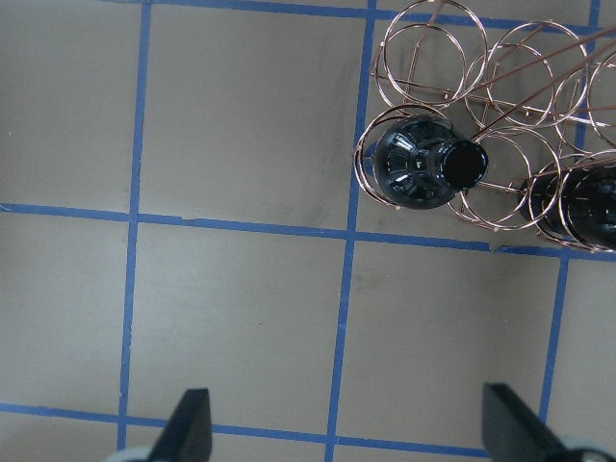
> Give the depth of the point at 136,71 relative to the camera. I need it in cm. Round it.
49 cm
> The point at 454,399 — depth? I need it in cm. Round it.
51 cm
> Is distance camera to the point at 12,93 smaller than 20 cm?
no
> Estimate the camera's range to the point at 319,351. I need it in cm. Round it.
51 cm
